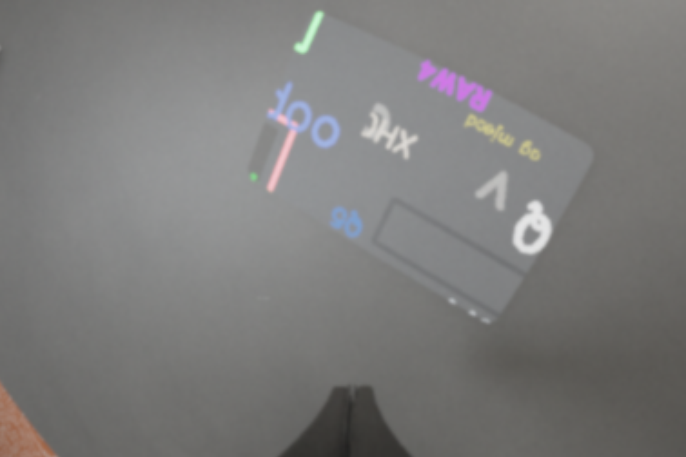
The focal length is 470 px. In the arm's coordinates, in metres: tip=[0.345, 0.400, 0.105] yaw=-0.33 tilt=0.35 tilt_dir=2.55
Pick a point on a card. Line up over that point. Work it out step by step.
Card: at (416, 164)
Where the gripper would land: (395, 351)
Offset right in the picture ≈ 0.009 m
Offset up in the picture ≈ 0.055 m
Picture right, in the arm's axes = (cos(yaw), sin(yaw)) = (cos(-0.33), sin(-0.33)) = (0.946, -0.324)
Picture up, in the arm's axes = (-sin(yaw), cos(yaw)) = (0.324, 0.946)
Move = offset right × picture right + offset up × picture up = 0.009 × (0.946, -0.324) + 0.055 × (0.324, 0.946) = (0.026, 0.049) m
Target = tip + move = (0.345, 0.400) + (0.026, 0.049) = (0.371, 0.449) m
Distance to move = √(0.026² + 0.049²) = 0.055 m
Lined up to begin with (within 0.02 m)? 0.055 ≥ 0.02, so no
